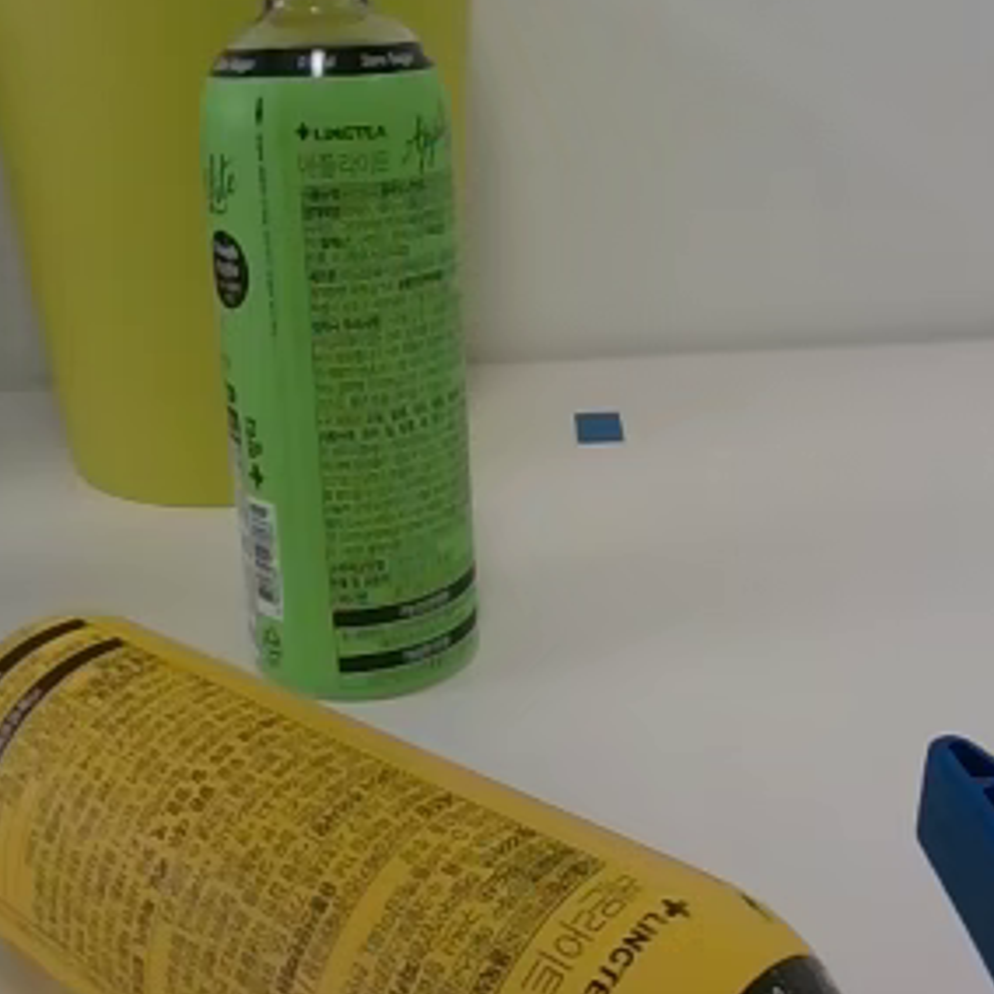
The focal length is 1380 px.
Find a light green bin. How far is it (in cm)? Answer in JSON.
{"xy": [110, 148], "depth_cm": 46.4}
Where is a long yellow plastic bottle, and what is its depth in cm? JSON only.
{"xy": [393, 985], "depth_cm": 18.4}
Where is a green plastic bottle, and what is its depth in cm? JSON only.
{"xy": [341, 320], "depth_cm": 33.2}
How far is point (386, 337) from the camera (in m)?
0.335
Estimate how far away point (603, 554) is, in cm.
44.6
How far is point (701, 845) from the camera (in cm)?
29.7
